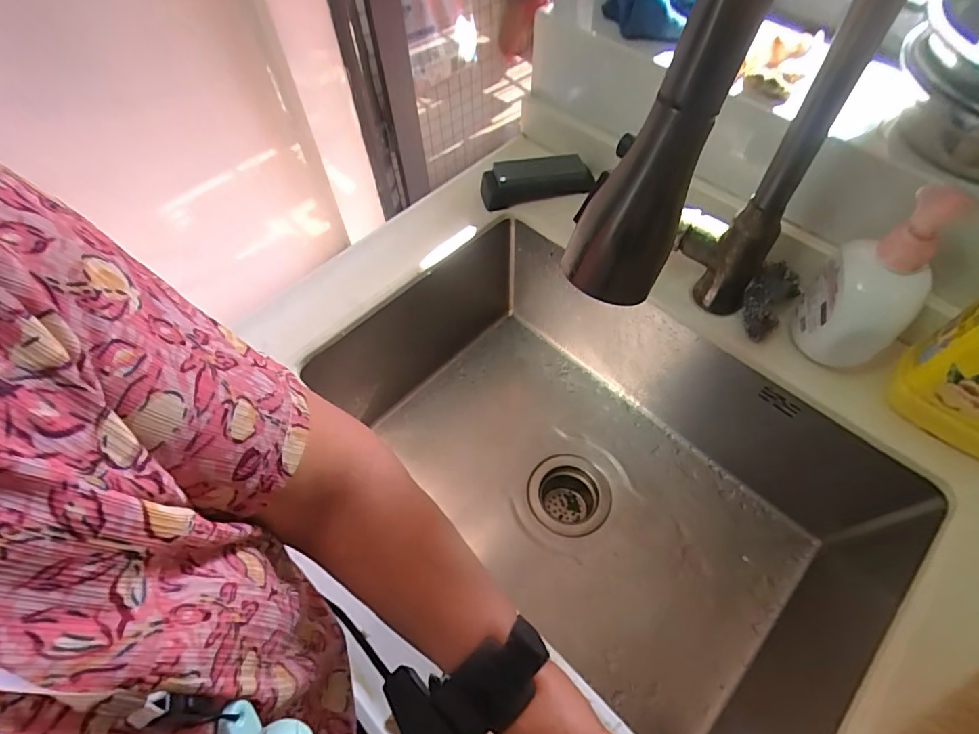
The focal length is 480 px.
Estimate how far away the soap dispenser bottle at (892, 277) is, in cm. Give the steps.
Edges: (958, 189), (811, 360)
Actual span ≈ 18.8 cm
Span in the image = √((958 - 811)² + (360 - 189)²) = 225 px
Depth = focal length · actual span / span in the image = 480 · 18.8 / 225 = 40.1 cm
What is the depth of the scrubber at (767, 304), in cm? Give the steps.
Edges: (794, 271), (747, 336)
Actual span ≈ 8.1 cm
Span in the image = √((794 - 747)² + (336 - 271)²) = 80 px
Depth = focal length · actual span / span in the image = 480 · 8.1 / 80 = 48.6 cm
